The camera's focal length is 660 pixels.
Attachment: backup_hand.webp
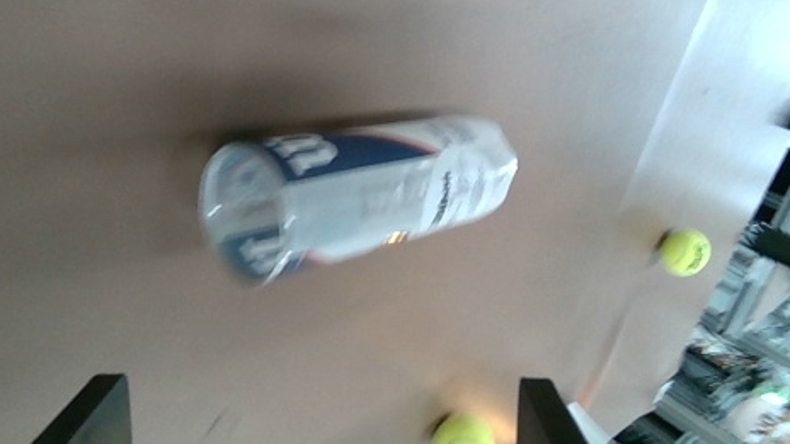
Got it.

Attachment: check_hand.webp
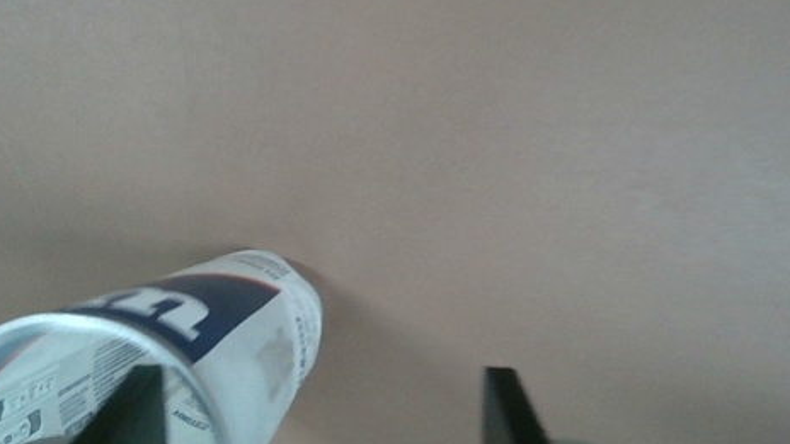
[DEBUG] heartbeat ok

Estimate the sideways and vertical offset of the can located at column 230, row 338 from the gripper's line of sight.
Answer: 3.2 centimeters to the left, 0.4 centimeters up.
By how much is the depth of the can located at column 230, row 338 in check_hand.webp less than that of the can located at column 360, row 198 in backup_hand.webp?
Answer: 14.5 centimeters.
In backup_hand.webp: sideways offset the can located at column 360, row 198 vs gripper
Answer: 0.8 centimeters to the right.
